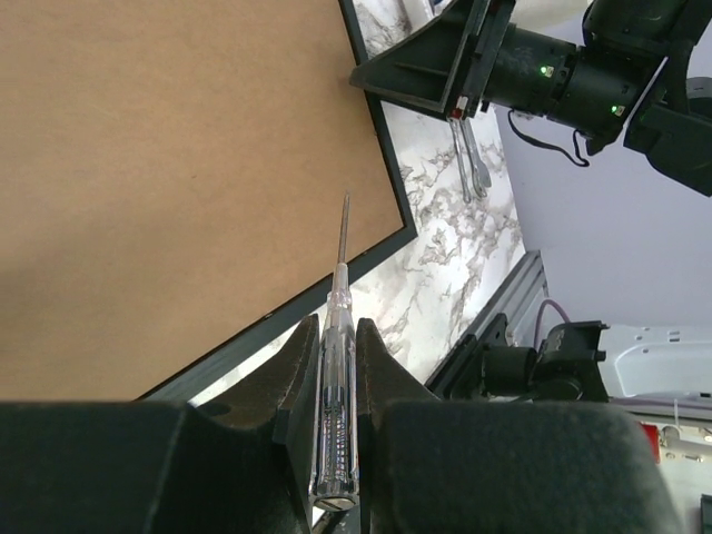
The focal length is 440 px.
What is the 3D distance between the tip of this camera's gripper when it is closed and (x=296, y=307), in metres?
0.16

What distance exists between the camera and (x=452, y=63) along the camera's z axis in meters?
0.32

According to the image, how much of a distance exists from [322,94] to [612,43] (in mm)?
208

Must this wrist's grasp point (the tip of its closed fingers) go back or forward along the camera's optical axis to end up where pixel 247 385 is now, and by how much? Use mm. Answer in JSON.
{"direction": "back", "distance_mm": 61}

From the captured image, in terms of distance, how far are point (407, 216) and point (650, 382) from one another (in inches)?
11.27

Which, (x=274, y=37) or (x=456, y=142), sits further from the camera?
(x=456, y=142)

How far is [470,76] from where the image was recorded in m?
0.32

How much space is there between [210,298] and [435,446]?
24.2 centimetres

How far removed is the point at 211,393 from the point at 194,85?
18.2cm

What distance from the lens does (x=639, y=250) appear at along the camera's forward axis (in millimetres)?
677

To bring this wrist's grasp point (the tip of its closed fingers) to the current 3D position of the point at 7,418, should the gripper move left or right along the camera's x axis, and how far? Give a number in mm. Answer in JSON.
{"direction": "left", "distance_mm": 20}

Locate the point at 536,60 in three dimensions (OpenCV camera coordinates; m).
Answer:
(0.128, -0.154, 0.313)

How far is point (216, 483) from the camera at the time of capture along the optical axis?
0.161 ft

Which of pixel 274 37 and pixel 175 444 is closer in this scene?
pixel 175 444

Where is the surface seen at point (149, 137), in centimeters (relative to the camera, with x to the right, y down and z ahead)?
(-11.3, -7.2, 23.2)

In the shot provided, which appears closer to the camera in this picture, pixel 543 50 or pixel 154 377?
pixel 154 377

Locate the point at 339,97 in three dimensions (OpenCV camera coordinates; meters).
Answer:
(-0.017, -0.145, 0.361)

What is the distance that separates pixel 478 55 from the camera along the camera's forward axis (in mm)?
314

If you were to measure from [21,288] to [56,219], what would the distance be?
0.03 meters

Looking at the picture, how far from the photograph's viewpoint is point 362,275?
1.200 ft

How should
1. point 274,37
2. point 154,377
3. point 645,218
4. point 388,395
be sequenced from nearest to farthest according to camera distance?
1. point 388,395
2. point 154,377
3. point 274,37
4. point 645,218

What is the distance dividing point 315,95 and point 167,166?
0.14 m

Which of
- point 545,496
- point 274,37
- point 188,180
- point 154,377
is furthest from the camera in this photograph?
point 274,37

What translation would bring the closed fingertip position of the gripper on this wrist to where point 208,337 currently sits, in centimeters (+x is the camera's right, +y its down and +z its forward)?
(-8.1, 1.9, 10.3)

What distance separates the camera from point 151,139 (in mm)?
233

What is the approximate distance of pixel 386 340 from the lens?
1.328ft

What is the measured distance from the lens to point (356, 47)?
37.8 centimetres
